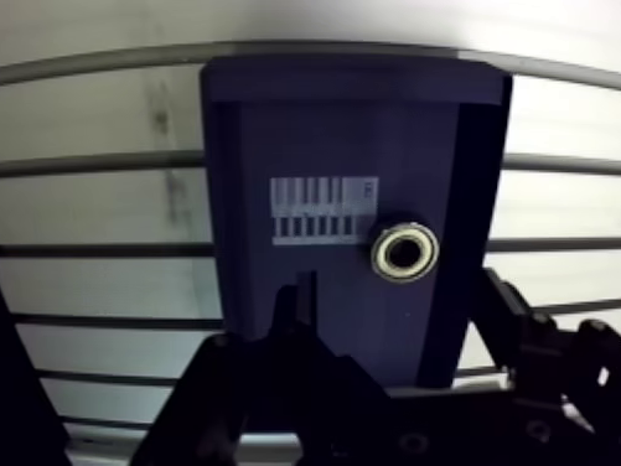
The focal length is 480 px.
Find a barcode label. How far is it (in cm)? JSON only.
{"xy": [324, 206], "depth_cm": 22.6}
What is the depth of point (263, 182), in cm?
21.8
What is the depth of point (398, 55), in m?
0.20
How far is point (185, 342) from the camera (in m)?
0.27
